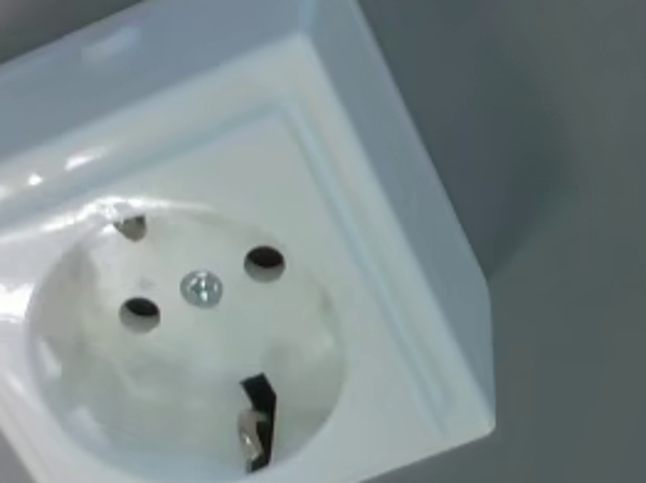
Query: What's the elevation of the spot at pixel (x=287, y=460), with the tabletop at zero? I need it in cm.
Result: 5.1
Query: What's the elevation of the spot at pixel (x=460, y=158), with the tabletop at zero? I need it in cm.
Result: 0.0
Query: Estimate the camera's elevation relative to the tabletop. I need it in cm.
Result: 21.5
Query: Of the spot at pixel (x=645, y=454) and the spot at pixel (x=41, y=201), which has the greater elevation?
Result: spot at pixel (x=41, y=201)
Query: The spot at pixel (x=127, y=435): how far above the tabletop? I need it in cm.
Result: 4.6
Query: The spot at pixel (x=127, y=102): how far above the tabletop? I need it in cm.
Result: 4.6
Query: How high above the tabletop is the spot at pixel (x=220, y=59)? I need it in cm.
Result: 4.5
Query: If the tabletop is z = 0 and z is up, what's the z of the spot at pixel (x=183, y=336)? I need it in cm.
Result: 3.4
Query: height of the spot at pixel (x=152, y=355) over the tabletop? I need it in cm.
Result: 3.4
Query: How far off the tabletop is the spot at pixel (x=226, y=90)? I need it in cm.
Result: 4.9
